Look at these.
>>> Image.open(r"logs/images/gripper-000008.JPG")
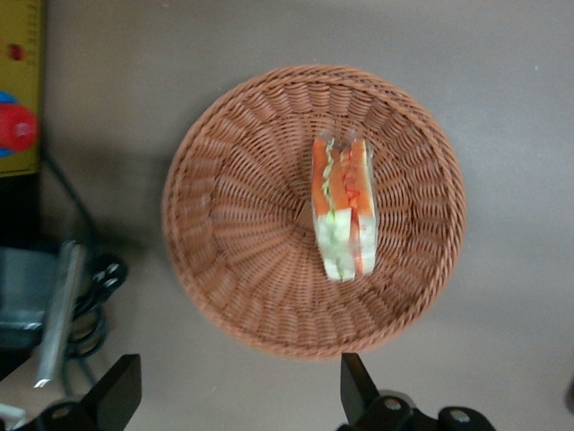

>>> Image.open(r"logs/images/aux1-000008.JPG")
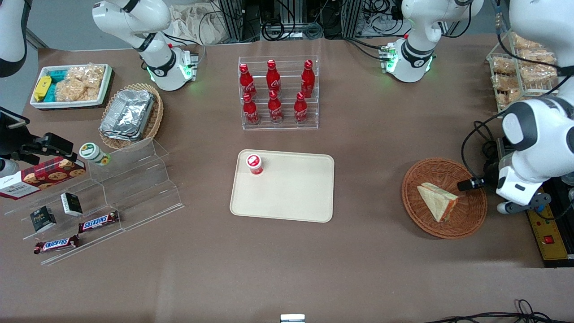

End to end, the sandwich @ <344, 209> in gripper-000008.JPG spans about 0.141 meters.
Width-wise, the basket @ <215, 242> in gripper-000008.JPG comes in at 0.292 meters.
